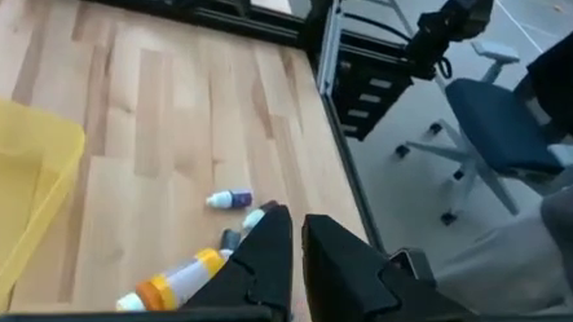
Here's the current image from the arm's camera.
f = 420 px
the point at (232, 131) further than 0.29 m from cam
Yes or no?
Yes
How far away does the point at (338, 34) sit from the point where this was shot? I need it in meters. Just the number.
0.670
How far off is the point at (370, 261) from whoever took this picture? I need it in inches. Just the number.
3.0
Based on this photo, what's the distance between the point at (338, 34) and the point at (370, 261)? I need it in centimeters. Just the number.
63.7
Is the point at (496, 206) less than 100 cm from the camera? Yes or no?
No
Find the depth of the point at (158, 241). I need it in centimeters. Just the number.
40.0
